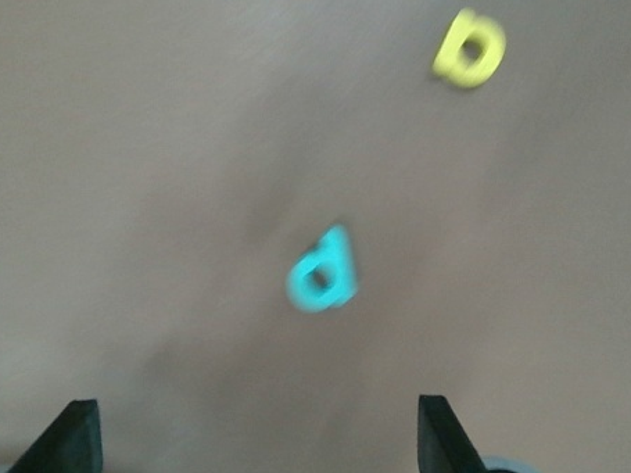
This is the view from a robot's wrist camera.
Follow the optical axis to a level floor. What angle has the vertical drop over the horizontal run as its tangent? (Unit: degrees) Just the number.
78

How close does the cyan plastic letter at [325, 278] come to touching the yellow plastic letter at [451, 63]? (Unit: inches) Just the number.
2.9

